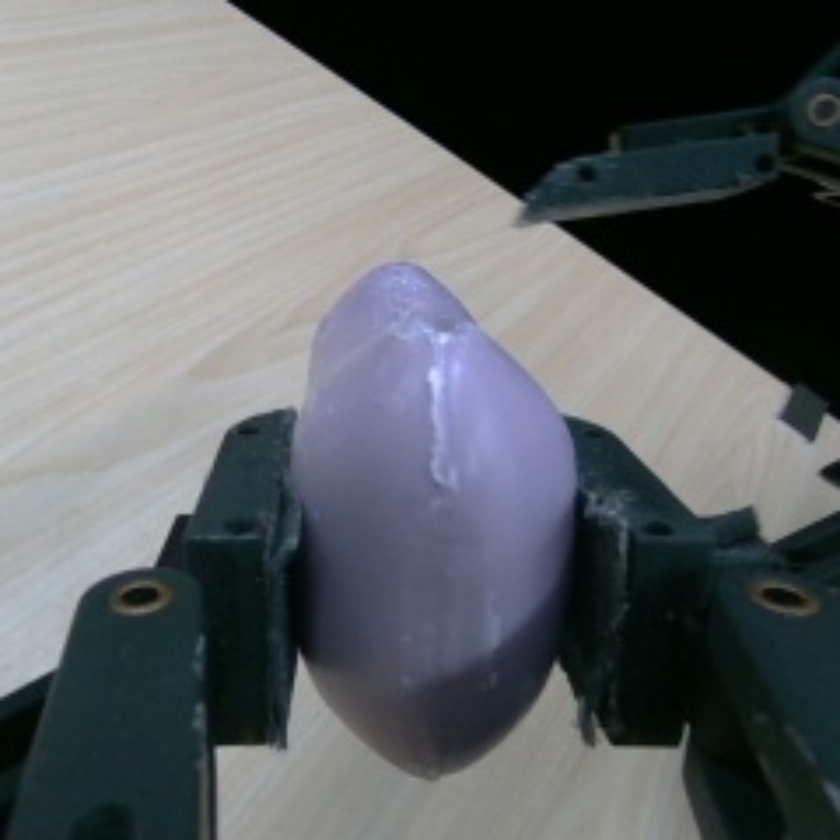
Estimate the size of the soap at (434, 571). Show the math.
Actual size ≈ 5.8 cm
Opposite edges: (434, 278), (434, 775)
Size in pixels = 775 - 278 = 497 px
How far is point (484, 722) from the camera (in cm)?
7.7
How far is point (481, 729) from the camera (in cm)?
7.7
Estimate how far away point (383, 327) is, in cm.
8.4
